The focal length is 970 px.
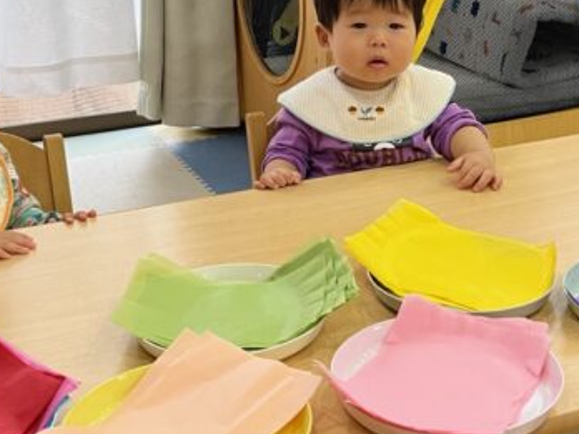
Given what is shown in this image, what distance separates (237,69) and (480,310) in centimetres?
205

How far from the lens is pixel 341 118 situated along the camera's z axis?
4.91 feet

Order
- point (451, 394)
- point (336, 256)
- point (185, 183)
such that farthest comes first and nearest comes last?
point (185, 183) > point (336, 256) > point (451, 394)

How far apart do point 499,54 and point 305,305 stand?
180cm

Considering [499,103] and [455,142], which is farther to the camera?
[499,103]

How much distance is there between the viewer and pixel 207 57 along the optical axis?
9.35ft

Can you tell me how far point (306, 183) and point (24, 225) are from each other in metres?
0.39

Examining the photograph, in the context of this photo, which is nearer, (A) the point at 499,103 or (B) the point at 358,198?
(B) the point at 358,198

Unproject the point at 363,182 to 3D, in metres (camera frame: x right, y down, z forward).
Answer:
(0.10, -0.05, 1.33)

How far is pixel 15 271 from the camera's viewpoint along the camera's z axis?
1096mm

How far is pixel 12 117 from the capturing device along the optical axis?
308 cm

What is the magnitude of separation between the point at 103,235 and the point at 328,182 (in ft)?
1.07

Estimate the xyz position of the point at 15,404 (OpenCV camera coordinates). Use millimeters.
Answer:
(-225, 153, 824)

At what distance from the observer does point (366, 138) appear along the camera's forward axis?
149 cm

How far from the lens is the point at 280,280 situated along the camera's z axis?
1010 mm

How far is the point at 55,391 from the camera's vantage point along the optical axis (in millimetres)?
837

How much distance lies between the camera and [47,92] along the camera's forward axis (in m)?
2.75

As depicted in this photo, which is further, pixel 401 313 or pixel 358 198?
pixel 358 198

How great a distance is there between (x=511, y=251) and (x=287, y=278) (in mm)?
250

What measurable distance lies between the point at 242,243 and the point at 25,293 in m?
0.25

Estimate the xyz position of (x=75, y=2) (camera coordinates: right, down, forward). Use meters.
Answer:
(-0.60, -0.60, 2.70)

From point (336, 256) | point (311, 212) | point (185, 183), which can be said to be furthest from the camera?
point (185, 183)

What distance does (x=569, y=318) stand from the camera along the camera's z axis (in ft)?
3.18
